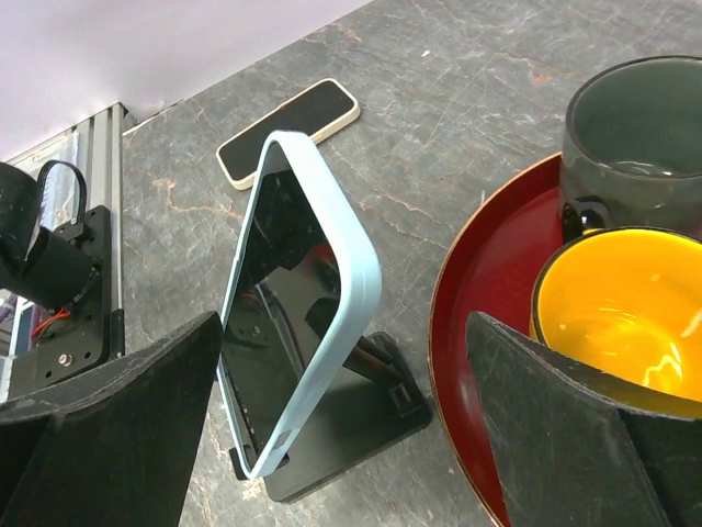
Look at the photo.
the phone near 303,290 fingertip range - 24 mm
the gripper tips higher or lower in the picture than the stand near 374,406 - higher
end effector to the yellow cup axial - 52 mm
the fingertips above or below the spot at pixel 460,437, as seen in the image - above
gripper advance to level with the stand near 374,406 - 28 mm
